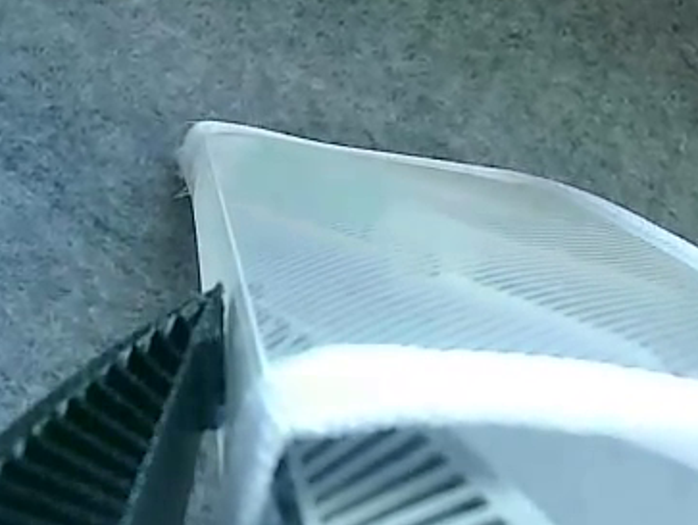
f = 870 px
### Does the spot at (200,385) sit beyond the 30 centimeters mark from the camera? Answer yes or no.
No.

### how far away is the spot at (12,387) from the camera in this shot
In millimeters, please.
258 millimeters.

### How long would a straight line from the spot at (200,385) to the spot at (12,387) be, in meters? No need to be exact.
0.16 meters.

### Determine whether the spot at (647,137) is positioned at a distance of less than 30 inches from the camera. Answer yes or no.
Yes.

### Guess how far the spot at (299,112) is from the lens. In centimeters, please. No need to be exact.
34 centimeters.

